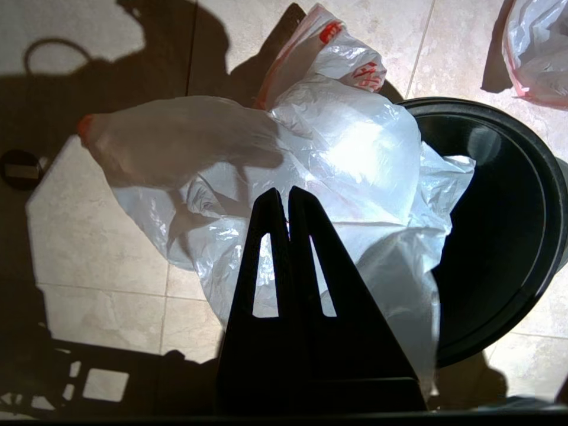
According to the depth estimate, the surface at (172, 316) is 62.0 centimetres from the camera.
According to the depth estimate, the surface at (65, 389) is 63.9 centimetres from the camera.
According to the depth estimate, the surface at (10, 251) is 54.8 centimetres from the camera.
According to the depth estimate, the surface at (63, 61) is 47.8 centimetres from the camera.
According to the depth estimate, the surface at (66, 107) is 49.5 centimetres from the camera.
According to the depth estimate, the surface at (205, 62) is 50.0 centimetres from the camera.
